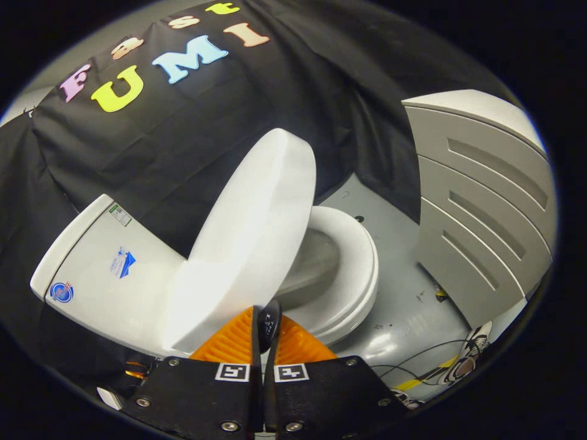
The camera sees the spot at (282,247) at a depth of 0.126m.
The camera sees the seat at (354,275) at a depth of 0.262m.
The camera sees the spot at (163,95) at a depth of 0.631m.
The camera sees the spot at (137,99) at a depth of 0.584m.
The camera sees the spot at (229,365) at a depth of 0.060m.
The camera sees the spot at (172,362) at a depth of 0.053m.
